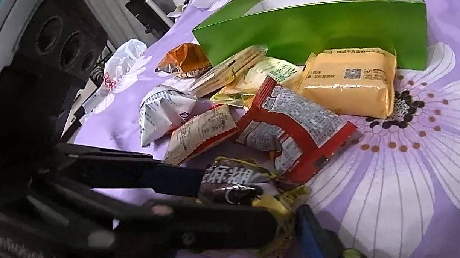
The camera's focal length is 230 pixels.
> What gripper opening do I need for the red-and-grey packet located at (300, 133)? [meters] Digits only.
0.050
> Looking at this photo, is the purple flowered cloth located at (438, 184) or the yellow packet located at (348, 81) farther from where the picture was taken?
yellow packet
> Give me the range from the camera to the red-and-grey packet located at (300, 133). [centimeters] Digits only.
14.3
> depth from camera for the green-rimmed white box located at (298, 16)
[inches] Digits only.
7.5
